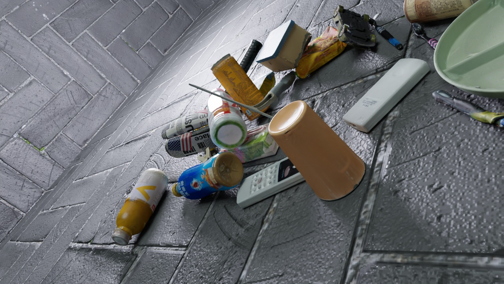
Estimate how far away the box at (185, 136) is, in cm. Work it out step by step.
Endpoints: (161, 137), (208, 124)
True span: about 10.9 cm
Span in pixels = sqrt((208 - 161)^2 + (137 - 124)^2) = 49 px
Focal length: about 360 px
Depth = focal length * true span / span in pixels = 360 * 10.9 / 49 = 80.1 cm
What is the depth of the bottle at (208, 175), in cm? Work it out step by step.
Endpoints: (175, 196), (241, 163)
True span: about 14.2 cm
Span in pixels = sqrt((241 - 175)^2 + (196 - 163)^2) = 74 px
Depth = focal length * true span / span in pixels = 360 * 14.2 / 74 = 69.1 cm
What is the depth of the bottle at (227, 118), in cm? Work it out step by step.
Endpoints: (221, 89), (231, 149)
True span: about 12.2 cm
Span in pixels = sqrt((231 - 221)^2 + (149 - 89)^2) = 61 px
Depth = focal length * true span / span in pixels = 360 * 12.2 / 61 = 72.0 cm
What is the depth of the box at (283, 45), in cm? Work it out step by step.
Endpoints: (297, 24), (271, 70)
True span: about 11.7 cm
Span in pixels = sqrt((297 - 271)^2 + (70 - 24)^2) = 53 px
Depth = focal length * true span / span in pixels = 360 * 11.7 / 53 = 79.5 cm
